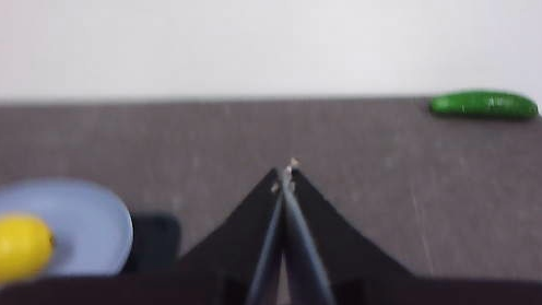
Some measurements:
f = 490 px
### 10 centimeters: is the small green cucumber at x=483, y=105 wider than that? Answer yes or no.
no

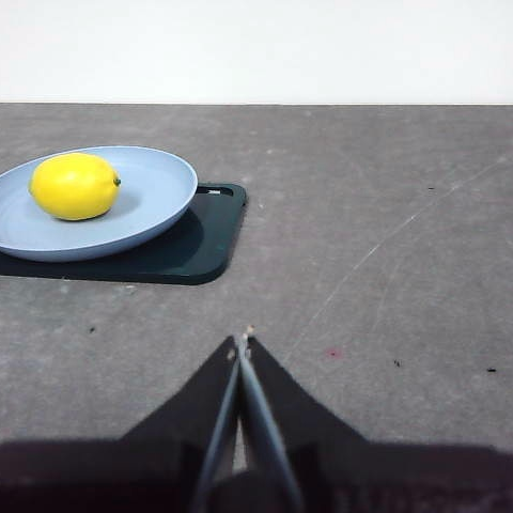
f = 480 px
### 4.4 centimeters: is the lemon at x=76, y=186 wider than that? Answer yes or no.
yes

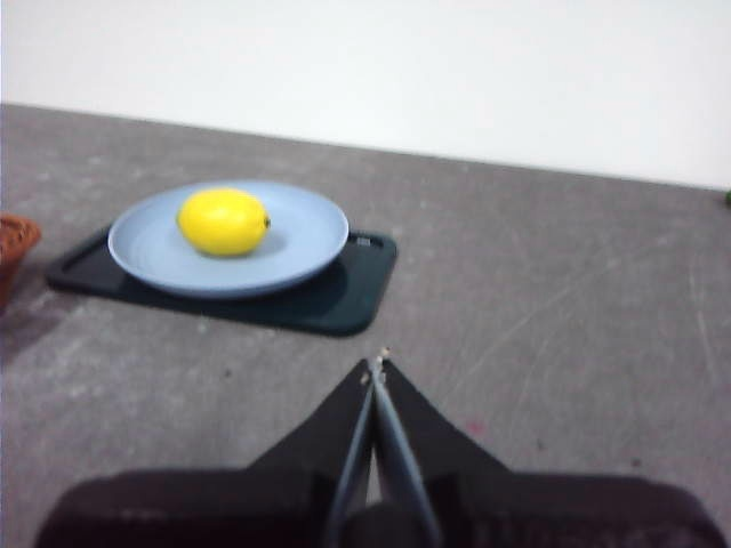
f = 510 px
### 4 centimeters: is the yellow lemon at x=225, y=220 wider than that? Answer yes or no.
yes

